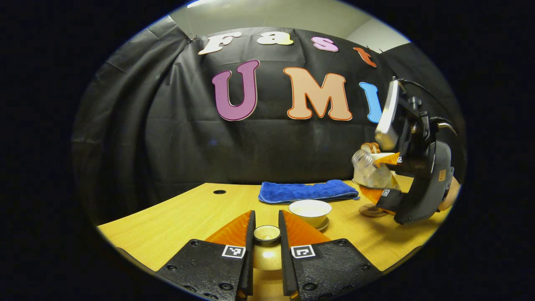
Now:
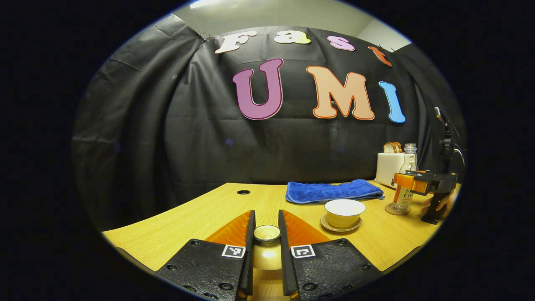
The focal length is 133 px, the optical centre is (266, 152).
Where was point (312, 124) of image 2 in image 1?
[287, 125]
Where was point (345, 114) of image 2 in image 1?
[321, 115]
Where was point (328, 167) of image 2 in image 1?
[303, 168]
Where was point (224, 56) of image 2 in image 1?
[206, 57]
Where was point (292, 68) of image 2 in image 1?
[270, 70]
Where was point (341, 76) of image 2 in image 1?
[319, 77]
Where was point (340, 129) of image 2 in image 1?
[315, 130]
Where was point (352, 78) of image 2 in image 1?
[330, 79]
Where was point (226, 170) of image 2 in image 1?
[204, 171]
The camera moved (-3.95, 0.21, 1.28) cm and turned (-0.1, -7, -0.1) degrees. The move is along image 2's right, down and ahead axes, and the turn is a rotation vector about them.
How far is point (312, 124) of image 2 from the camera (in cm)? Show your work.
In image 1: (287, 125)
Lens distortion: too large to triangulate
Depth: about 54.1 cm
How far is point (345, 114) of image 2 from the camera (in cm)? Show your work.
In image 1: (321, 115)
Lens distortion: too large to triangulate
Depth: about 49.2 cm
